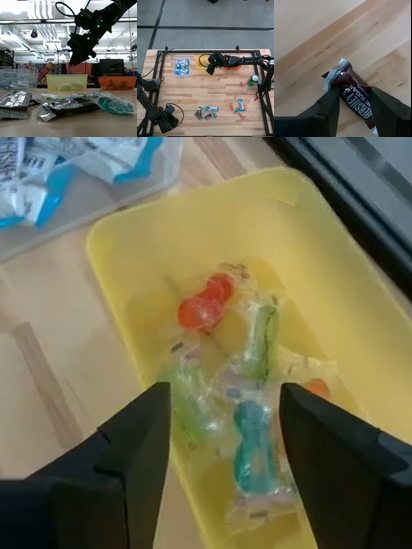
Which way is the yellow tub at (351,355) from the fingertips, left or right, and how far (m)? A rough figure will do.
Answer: right by 0.08
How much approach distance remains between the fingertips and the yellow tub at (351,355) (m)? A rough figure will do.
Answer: 0.11
